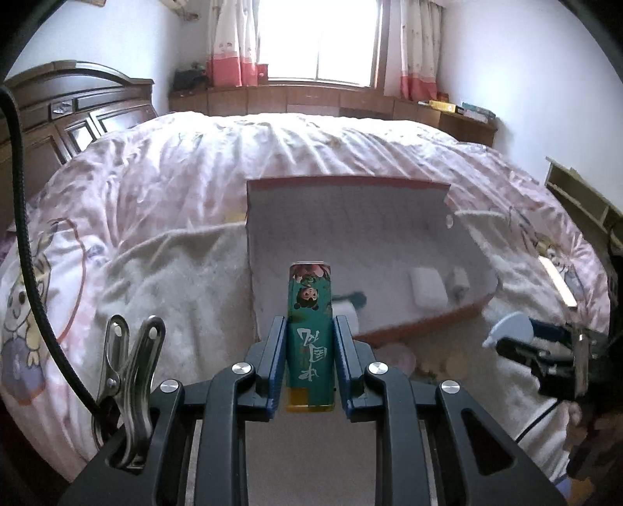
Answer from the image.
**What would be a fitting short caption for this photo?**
Gripper holding a green item over a bed

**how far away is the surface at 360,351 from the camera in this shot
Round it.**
Around 9 centimetres.

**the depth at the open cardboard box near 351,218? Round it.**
Around 31 centimetres.

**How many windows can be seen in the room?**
There is one window.

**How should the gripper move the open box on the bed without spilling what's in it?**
Grip it by one wall and slide it slowly, keeping it level.

